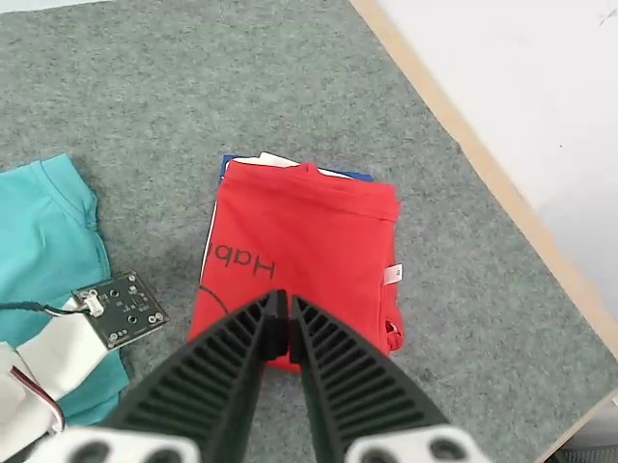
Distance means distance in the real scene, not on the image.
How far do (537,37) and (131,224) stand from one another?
43.1cm

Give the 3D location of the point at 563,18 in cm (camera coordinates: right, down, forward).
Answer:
(23.1, -20.3, 41.4)

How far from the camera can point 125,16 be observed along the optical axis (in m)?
0.47

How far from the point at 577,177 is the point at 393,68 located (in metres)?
0.25

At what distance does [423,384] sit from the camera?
37.5cm

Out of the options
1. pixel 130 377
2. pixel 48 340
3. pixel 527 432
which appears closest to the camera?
pixel 48 340

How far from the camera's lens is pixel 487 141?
0.53 metres

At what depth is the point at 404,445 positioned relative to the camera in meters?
0.07

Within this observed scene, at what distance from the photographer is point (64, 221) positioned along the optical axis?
345mm

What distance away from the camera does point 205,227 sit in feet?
1.26

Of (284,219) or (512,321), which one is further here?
(512,321)

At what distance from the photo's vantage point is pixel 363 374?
94mm

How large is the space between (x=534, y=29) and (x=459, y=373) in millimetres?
349

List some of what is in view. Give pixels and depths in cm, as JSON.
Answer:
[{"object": "red folded shirt", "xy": [294, 251], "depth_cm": 34.9}]

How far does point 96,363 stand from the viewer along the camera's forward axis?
0.695 feet

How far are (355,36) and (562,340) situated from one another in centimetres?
42.6

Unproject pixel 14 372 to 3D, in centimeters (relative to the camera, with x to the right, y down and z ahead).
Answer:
(-13.9, 6.4, 19.8)

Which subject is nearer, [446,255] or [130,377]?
[130,377]
